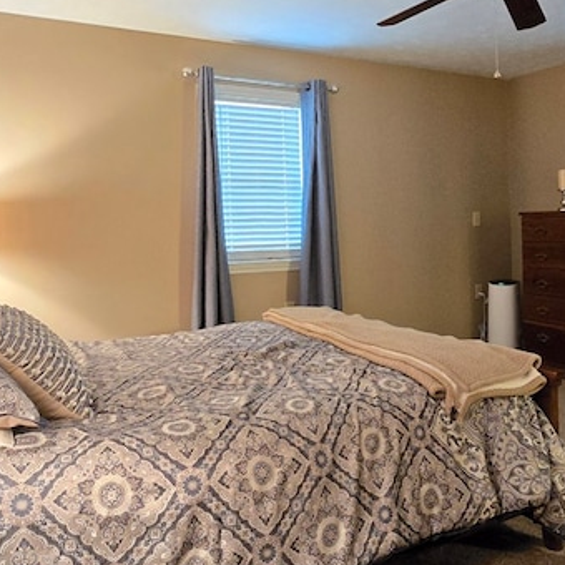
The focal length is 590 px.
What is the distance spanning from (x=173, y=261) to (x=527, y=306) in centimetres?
270

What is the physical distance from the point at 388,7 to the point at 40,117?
2197 millimetres

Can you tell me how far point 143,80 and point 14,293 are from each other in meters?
1.53

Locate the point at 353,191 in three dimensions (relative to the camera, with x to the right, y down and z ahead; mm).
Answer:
(562, -723, 4560)

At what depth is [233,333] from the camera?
2.90 metres

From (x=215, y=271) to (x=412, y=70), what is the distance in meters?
2.40

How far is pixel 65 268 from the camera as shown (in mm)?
3745

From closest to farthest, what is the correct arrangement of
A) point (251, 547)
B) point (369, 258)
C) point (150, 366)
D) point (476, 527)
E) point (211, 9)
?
point (251, 547), point (476, 527), point (150, 366), point (211, 9), point (369, 258)

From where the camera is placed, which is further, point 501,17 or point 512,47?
point 512,47

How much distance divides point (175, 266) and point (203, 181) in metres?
0.60

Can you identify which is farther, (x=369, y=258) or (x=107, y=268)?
(x=369, y=258)

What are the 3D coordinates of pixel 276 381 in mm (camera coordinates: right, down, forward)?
(-13, 337, 2158)

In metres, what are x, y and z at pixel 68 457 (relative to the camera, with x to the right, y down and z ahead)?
(-0.51, 0.41, 1.56)

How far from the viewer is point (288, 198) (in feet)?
14.3

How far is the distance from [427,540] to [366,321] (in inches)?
43.3

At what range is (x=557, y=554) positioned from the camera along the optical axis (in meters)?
2.20

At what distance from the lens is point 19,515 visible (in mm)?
1460

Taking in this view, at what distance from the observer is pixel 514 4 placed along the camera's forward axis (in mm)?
2238

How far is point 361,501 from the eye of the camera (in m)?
1.81

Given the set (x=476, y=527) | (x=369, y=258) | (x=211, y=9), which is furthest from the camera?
(x=369, y=258)

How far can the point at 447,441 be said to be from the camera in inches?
76.8

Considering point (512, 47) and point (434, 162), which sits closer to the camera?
point (512, 47)

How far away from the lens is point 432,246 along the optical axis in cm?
491
